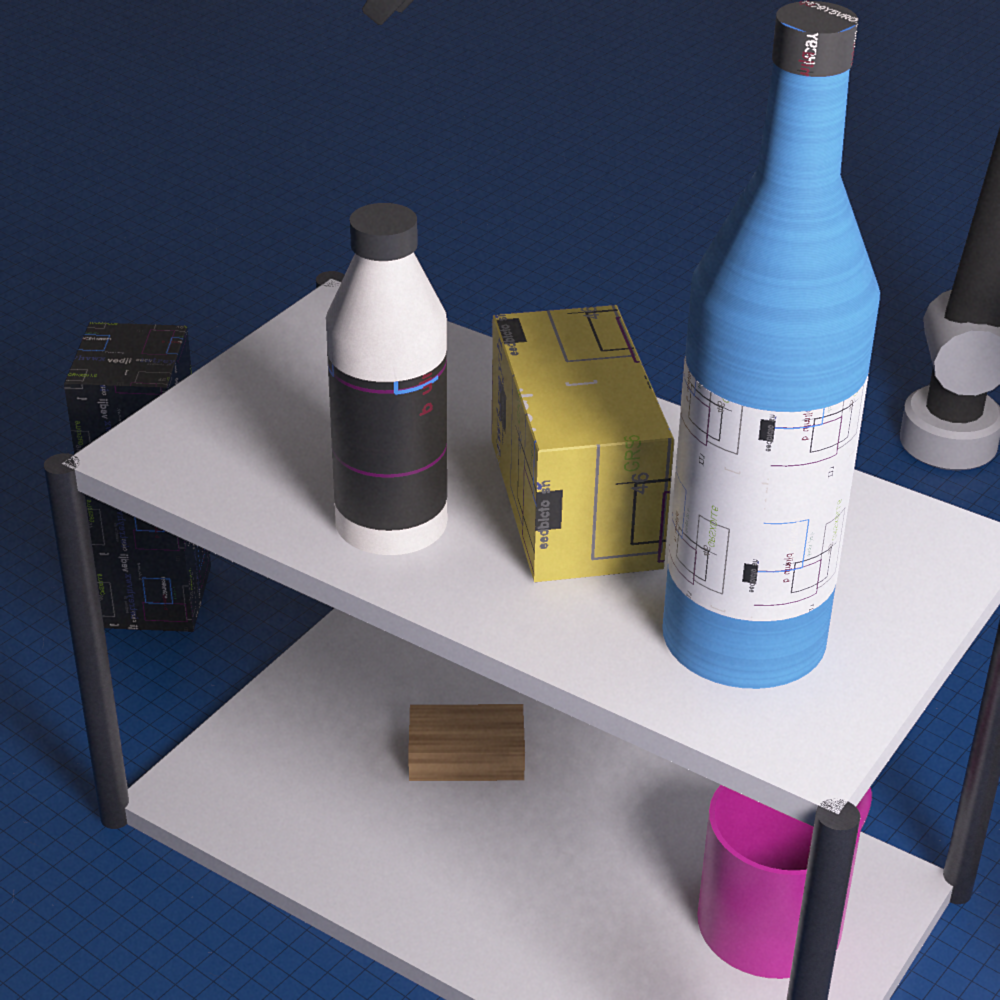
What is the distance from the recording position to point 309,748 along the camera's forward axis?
1.180 metres

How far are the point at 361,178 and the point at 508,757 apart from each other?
81.1 cm

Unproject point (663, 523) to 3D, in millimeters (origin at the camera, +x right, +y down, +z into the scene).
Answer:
(77, 11, 912)

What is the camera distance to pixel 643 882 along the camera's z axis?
1097 mm

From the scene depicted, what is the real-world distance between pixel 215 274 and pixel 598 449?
0.851 metres

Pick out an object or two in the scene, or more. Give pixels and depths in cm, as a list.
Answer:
- bottle (387, 390): 87.8 cm

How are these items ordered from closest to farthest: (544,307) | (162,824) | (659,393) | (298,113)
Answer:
(162,824) < (659,393) < (544,307) < (298,113)

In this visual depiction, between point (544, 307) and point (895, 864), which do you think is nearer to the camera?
point (895, 864)

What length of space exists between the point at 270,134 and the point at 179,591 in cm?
74.0

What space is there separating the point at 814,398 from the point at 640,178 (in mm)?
1075

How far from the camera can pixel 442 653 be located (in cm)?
89.6

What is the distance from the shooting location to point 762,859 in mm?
1099

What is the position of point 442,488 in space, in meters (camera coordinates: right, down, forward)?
(-0.028, -0.006, 0.933)

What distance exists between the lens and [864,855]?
111.5 centimetres

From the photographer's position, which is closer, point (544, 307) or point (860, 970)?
point (860, 970)

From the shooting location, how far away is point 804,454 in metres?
0.786

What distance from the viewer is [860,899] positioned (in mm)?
1089

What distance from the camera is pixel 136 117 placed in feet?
6.239
